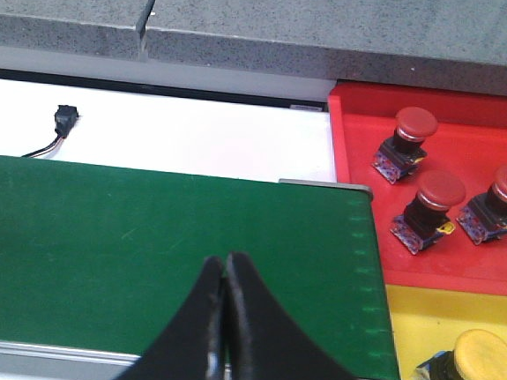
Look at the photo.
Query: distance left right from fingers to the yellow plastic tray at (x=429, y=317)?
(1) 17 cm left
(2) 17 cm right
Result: (2) 17 cm right
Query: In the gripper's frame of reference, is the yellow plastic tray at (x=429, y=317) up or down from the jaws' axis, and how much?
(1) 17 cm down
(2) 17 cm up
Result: (1) 17 cm down
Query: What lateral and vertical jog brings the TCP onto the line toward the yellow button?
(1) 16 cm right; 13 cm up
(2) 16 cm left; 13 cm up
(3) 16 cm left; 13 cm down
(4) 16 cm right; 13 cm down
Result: (4) 16 cm right; 13 cm down
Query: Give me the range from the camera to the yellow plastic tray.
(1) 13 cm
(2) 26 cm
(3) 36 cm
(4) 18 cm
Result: (3) 36 cm
